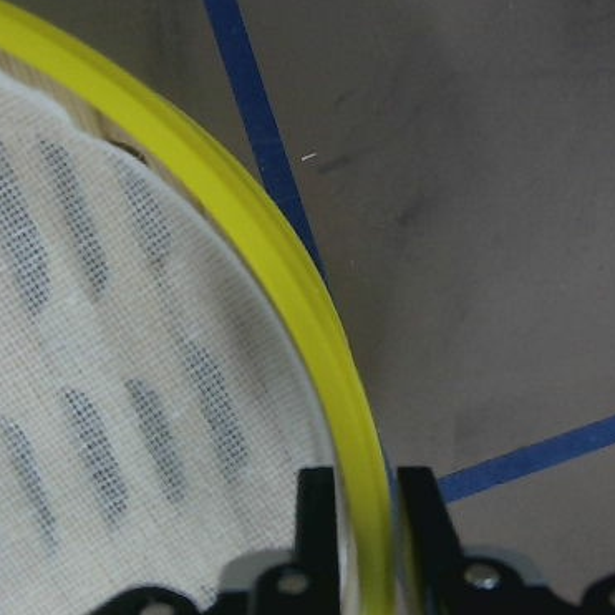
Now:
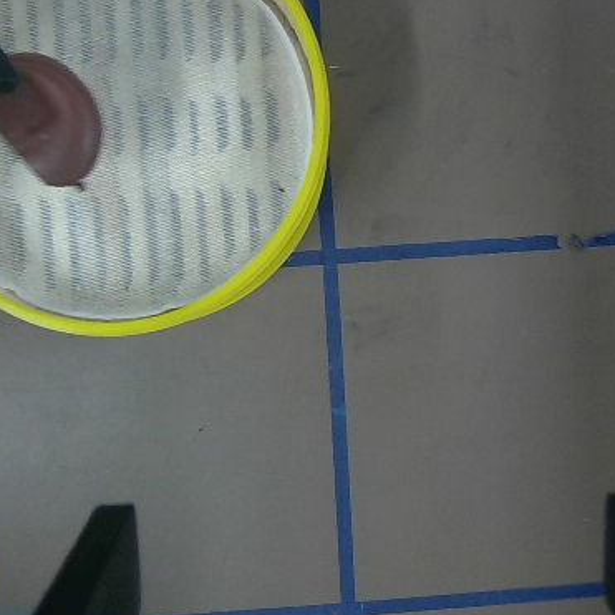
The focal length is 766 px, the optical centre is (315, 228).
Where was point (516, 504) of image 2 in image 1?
out of view
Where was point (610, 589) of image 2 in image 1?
on the gripper
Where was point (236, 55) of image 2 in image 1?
[85, 283]
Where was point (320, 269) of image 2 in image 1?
hidden
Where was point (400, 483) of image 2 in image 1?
out of view
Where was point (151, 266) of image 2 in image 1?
out of view
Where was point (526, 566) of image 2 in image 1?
out of view
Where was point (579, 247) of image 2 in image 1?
out of view
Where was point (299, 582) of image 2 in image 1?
out of view
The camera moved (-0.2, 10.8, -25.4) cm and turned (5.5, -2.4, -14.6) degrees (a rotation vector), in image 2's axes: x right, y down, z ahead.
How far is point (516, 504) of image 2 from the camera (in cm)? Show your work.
Match in image 1: out of view, so can't triangulate
Depth by eye ~ 51.8 cm
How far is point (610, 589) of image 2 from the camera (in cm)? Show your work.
Match in image 1: it moves with the camera, so can't triangulate
Depth by eye ~ 14.3 cm
